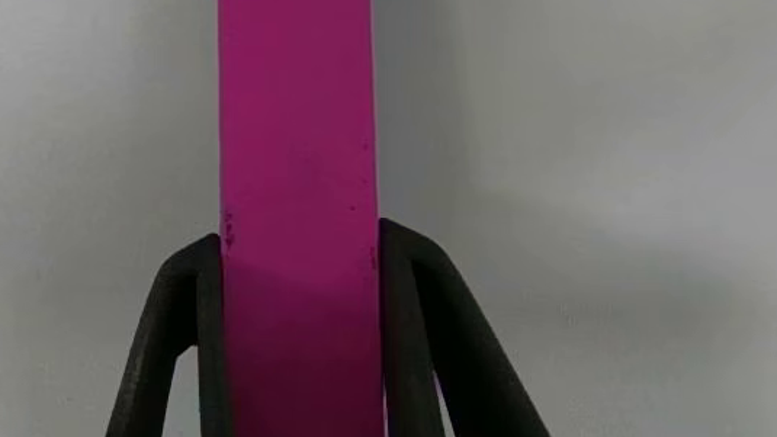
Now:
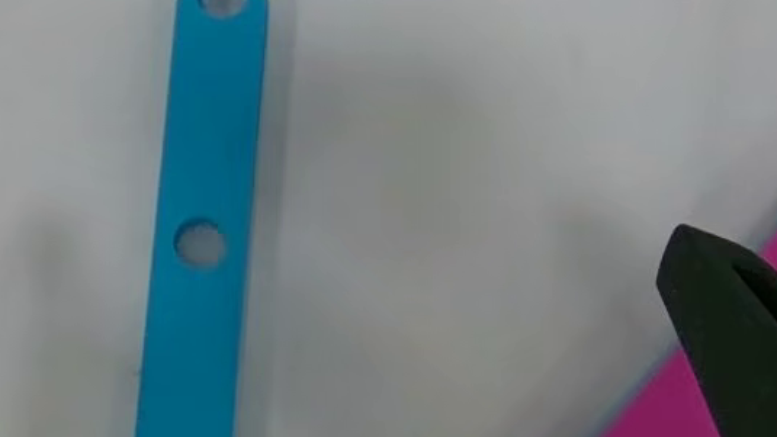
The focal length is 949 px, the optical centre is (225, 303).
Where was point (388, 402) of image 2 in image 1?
out of view
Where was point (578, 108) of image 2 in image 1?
out of view
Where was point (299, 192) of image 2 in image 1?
out of view
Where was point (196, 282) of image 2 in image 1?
out of view
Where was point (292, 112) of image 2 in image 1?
out of view
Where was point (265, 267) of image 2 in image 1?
out of view
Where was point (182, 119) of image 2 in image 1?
out of view
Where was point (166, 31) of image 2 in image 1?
out of view
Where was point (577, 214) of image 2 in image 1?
out of view
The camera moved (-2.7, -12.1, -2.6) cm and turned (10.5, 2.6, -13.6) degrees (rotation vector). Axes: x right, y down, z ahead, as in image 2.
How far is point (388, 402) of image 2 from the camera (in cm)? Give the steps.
Same point in image 1: out of view, so can't triangulate
Depth ≈ 18.2 cm
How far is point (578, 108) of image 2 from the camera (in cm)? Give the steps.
Same point in image 1: out of view, so can't triangulate
Depth ≈ 19.2 cm
